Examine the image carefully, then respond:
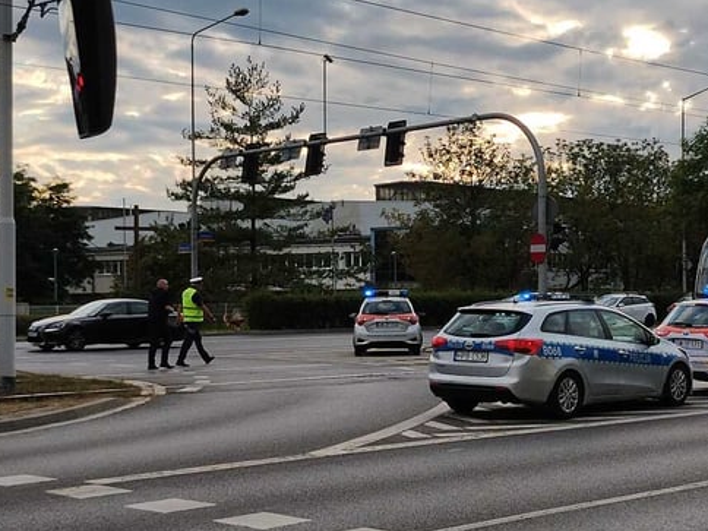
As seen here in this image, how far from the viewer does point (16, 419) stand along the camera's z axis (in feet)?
49.8

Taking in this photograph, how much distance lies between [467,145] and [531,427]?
50081 millimetres

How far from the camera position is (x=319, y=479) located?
34.7ft

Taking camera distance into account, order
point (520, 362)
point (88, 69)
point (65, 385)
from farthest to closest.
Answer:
point (65, 385) > point (520, 362) > point (88, 69)

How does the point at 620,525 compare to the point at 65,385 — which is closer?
the point at 620,525

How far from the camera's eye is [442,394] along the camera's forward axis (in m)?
15.9

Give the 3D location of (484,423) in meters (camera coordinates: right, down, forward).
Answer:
(1.62, 1.95, 15.10)

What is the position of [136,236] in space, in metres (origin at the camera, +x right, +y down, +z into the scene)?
(-13.86, -1.88, 79.77)

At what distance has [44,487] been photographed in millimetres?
10163

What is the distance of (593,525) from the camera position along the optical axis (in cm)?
830

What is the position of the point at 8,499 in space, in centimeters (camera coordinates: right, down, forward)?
(-263, 179, 960)

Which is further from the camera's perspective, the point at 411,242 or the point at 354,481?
the point at 411,242

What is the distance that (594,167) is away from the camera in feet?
229

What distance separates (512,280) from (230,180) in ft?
52.5

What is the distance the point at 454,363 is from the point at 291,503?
6.65 m

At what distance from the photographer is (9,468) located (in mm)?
11367

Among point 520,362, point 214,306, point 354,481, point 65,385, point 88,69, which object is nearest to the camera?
point 88,69

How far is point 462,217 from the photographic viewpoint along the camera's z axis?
6473cm

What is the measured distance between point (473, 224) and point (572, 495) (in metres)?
55.4

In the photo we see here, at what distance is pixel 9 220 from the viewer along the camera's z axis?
1822cm

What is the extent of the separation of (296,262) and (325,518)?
179 ft

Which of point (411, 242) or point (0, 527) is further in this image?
point (411, 242)

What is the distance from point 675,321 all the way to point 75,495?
40.6 ft
